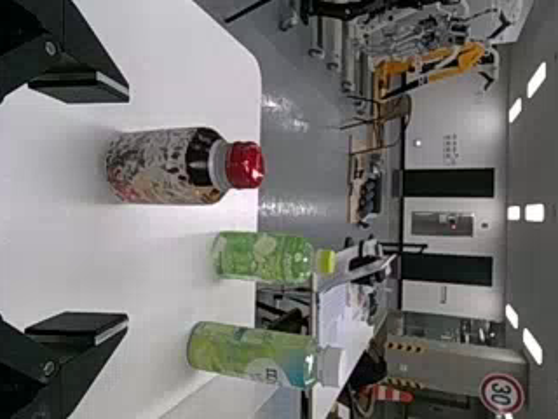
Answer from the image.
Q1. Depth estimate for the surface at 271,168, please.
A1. 2676 millimeters.

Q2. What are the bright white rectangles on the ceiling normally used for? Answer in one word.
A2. Lighting

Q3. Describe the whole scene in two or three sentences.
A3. The picture is turned on its side and shows three drink bottles on a white table, with black gripper parts at the left edge. Behind the table is a large indoor space with a shiny grey floor, white walls, ceiling lights and various equipment, including something yellow or orange. A round sign with a red border is in the lower right corner.

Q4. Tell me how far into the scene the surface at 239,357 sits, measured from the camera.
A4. 410 millimeters.

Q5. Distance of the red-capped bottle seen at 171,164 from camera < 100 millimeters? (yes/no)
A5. No.

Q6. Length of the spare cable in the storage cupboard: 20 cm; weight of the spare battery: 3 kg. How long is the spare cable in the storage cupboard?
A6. 20 cm

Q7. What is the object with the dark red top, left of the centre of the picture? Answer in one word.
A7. Bottle

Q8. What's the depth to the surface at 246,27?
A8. 2312 millimeters.

